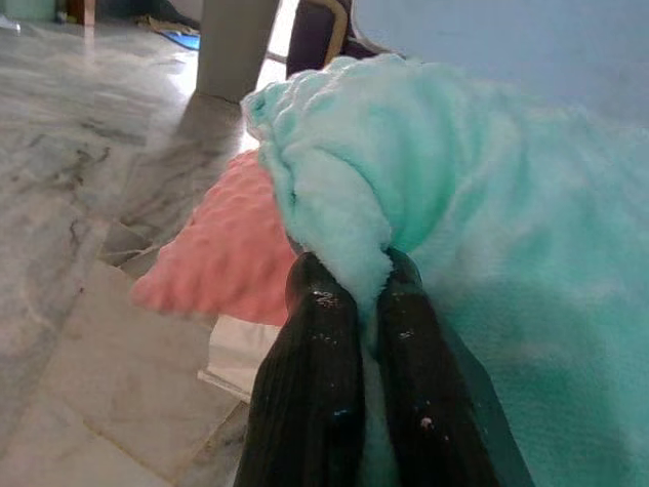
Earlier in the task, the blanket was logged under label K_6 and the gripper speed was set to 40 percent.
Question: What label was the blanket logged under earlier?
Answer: The blanket was logged under label K_6.

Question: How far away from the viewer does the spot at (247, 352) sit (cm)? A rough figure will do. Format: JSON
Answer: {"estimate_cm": 23}

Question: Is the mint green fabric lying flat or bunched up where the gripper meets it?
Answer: Bunched up

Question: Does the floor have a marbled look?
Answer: Yes, the floor has a marbled look with grey streaks.

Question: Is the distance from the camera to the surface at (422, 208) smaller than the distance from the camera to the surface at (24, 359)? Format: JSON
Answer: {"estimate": true}

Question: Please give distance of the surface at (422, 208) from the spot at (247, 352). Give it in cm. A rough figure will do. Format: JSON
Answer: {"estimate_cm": 16}

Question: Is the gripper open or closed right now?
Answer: Closed on the fabric

